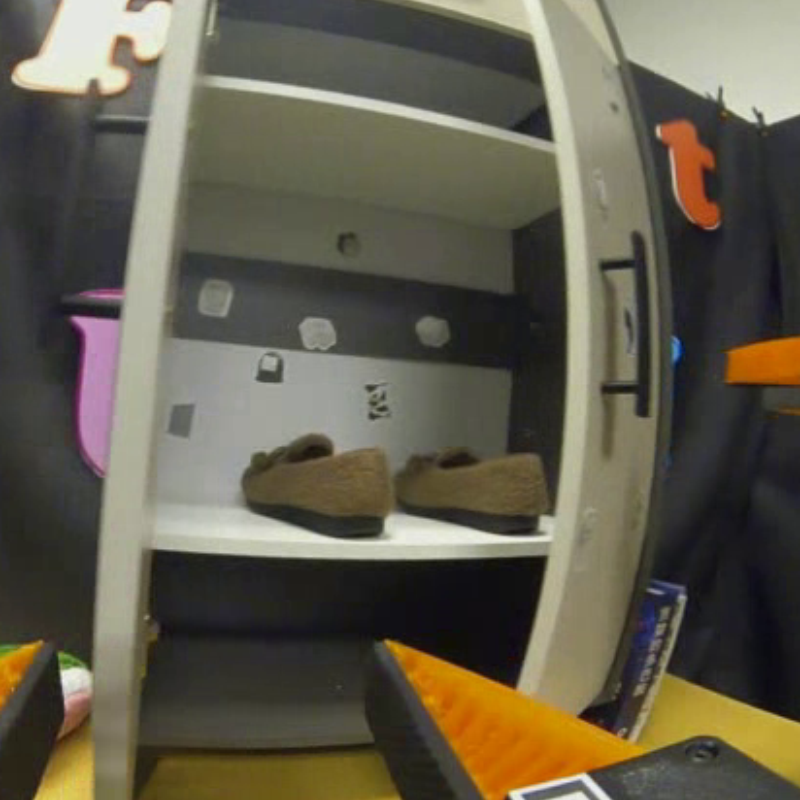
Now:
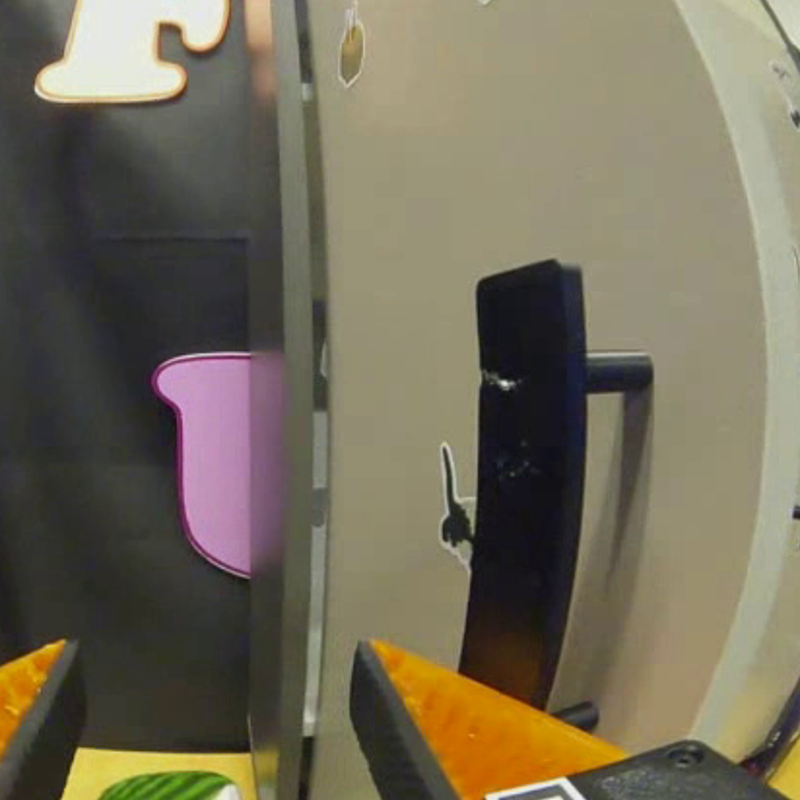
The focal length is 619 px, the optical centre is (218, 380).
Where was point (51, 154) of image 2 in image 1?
[15, 130]
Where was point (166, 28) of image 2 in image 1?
[121, 40]
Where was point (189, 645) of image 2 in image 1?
[66, 548]
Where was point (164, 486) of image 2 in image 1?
[64, 402]
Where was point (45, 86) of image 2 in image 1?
[20, 75]
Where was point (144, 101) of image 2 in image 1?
[94, 94]
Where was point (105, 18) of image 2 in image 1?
[76, 28]
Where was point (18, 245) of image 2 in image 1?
out of view
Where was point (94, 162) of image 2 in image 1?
[46, 138]
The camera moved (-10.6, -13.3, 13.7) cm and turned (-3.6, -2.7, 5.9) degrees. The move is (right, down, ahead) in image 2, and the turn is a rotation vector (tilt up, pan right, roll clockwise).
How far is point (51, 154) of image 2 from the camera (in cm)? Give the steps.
Same point in image 1: (15, 130)
Lens distortion: too large to triangulate
Depth: about 62.5 cm
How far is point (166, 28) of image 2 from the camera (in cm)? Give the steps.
Same point in image 1: (121, 40)
Lens distortion: too large to triangulate
Depth: about 62.1 cm
